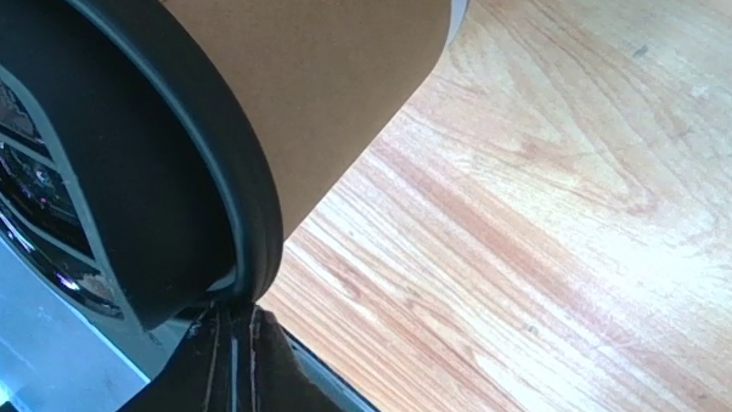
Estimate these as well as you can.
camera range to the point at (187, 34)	11.3 centimeters
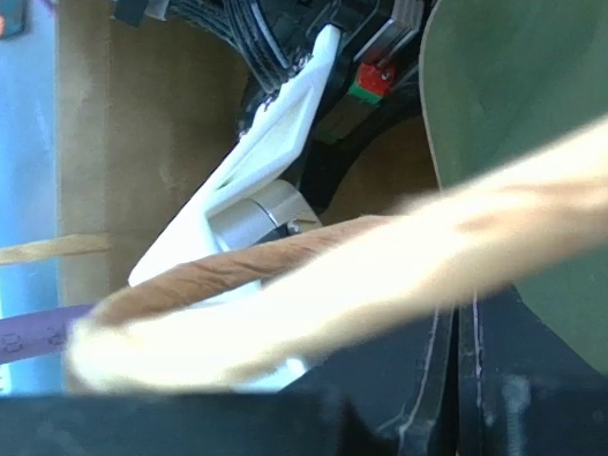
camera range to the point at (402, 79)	15.6 centimeters
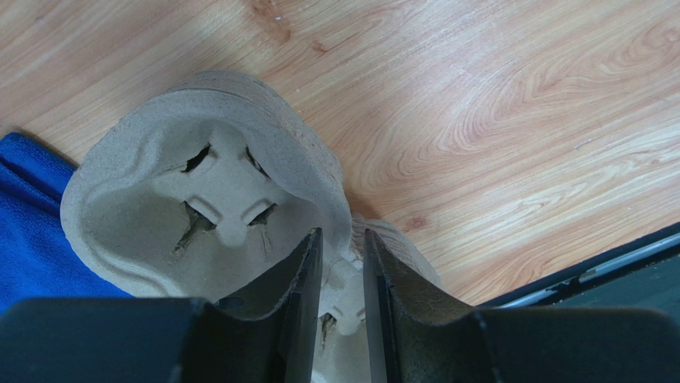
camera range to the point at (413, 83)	21.1 centimeters
